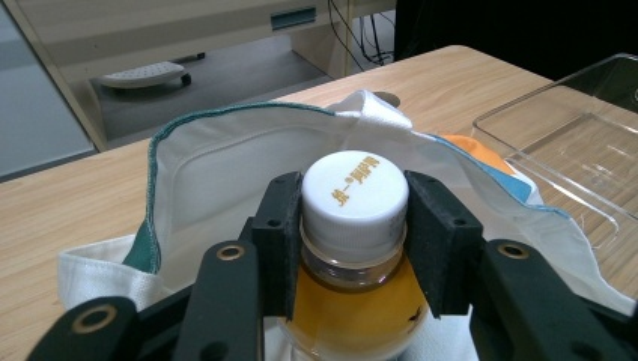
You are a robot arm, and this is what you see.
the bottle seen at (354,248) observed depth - 8.0cm
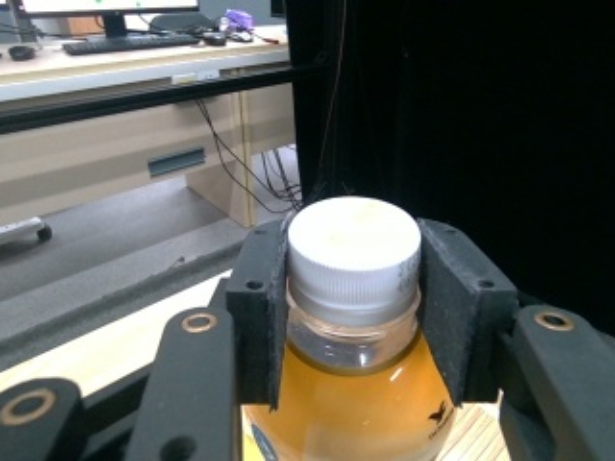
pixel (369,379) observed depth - 8.3cm
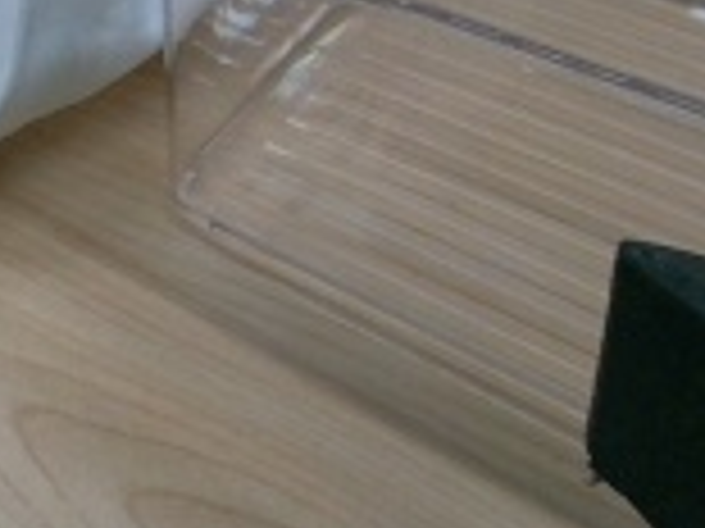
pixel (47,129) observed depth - 23.6cm
